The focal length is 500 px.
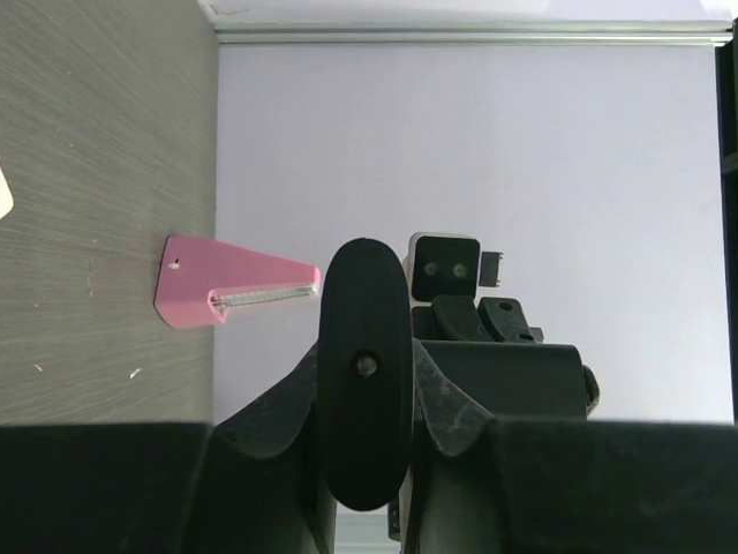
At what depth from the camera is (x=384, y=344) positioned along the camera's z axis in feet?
0.255

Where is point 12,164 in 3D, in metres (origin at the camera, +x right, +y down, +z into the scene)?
(-0.269, -0.085, 0.375)

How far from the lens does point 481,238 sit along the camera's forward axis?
890mm

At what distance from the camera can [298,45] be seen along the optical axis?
91.3 cm

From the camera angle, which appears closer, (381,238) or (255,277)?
(255,277)

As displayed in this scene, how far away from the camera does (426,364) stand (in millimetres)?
111

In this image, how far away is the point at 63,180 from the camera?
0.440m

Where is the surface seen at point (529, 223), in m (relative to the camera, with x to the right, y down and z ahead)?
(0.290, -0.096, 0.891)

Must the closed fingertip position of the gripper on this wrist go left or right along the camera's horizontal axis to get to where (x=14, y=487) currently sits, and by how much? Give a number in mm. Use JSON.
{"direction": "left", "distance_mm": 21}

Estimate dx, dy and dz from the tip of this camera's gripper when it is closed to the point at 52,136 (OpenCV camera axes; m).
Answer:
(-0.268, -0.138, 0.275)

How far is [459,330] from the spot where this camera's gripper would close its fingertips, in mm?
112

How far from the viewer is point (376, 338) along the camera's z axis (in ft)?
0.255

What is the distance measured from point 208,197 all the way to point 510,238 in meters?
0.528

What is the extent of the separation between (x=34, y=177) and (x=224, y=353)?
1.699 ft

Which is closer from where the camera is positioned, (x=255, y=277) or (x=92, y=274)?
(x=92, y=274)

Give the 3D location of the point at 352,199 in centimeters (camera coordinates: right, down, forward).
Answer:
(-2.9, -13.9, 89.4)

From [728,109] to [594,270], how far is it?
237.5 centimetres

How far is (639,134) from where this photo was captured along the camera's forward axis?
2.953 feet

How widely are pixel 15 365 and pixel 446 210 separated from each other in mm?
684

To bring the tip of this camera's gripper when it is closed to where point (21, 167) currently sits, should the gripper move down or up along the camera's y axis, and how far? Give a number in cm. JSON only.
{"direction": "up", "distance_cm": 10.3}

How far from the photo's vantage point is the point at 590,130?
2.954 ft

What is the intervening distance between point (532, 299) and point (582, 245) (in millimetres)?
135

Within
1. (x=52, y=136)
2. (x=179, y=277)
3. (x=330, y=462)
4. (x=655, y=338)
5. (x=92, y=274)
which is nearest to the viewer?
(x=330, y=462)

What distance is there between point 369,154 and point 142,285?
0.472 m

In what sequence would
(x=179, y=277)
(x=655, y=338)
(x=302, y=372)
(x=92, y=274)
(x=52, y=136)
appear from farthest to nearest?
(x=655, y=338)
(x=179, y=277)
(x=92, y=274)
(x=52, y=136)
(x=302, y=372)

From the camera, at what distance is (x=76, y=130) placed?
0.459m

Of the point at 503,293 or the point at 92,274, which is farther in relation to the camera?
the point at 503,293
